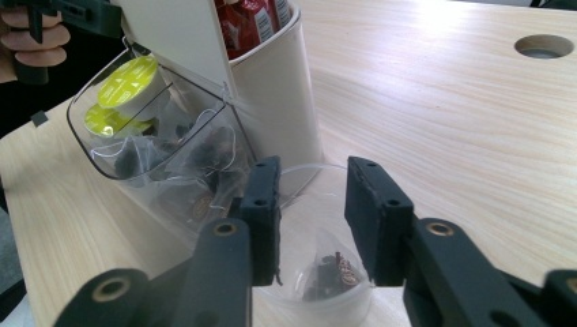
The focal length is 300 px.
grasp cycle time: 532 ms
From the camera, how far is the point at (51,187)?
~34.6 centimetres.
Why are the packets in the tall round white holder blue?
They aren't blue, the packets in the white holder are red.
Estimate how far the point at (389,172) lies from the white organizer at pixel (279,87) in the physical scene.
~12.8 centimetres.
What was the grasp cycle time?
The grasp cycle time was 532 ms.
Say which is nearer to the lens: the white organizer at pixel (279,87) or the point at (389,172).
The white organizer at pixel (279,87).
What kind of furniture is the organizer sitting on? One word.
Table
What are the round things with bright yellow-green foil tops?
sealed capsules or small cups
